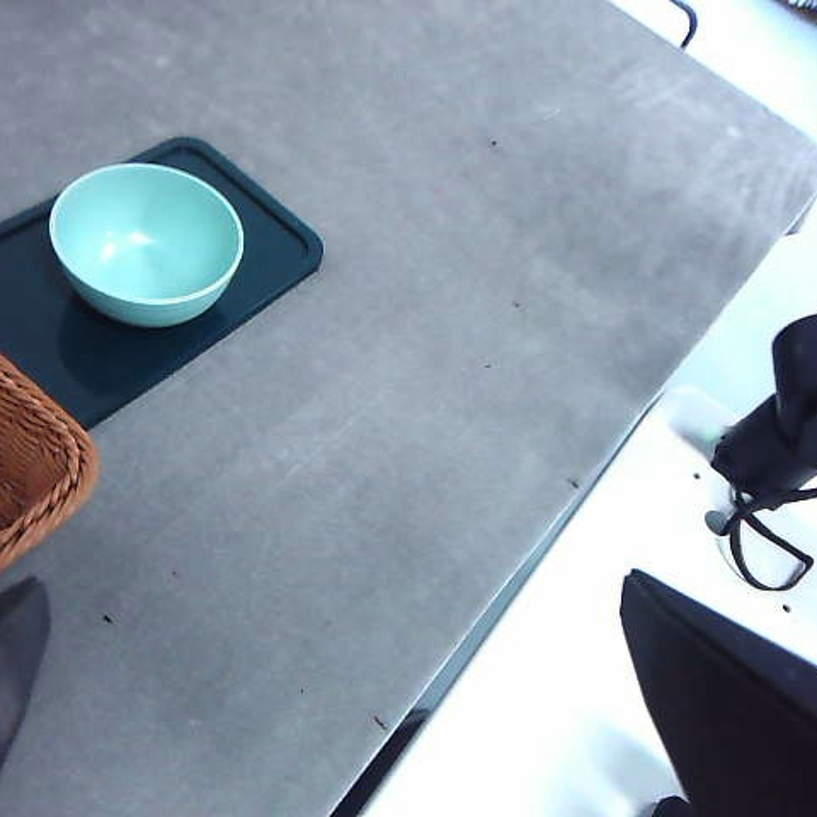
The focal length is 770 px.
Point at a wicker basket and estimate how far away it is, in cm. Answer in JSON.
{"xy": [9, 463], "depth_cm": 43.1}
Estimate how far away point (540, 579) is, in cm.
49.6
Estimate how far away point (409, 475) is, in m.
0.513
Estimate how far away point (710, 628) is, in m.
0.100
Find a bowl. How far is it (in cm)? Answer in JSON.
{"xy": [145, 237], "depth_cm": 55.6}
